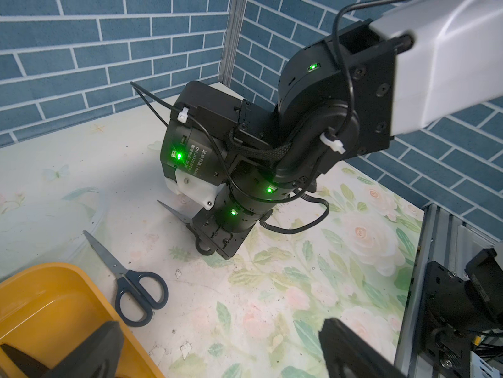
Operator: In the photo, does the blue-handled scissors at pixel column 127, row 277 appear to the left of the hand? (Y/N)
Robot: Y
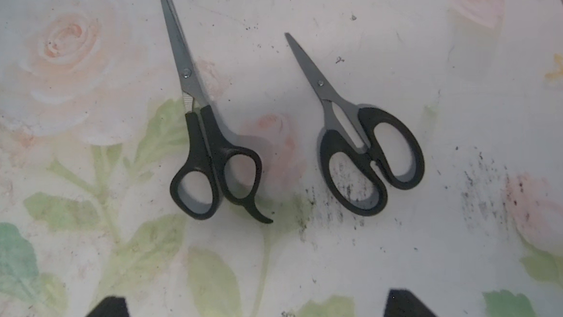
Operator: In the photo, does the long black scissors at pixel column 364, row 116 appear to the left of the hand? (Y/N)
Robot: N
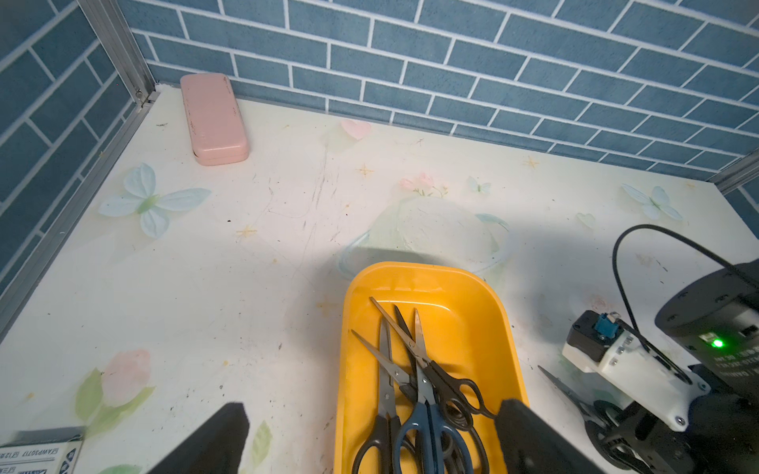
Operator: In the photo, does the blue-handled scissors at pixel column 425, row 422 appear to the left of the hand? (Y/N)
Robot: N
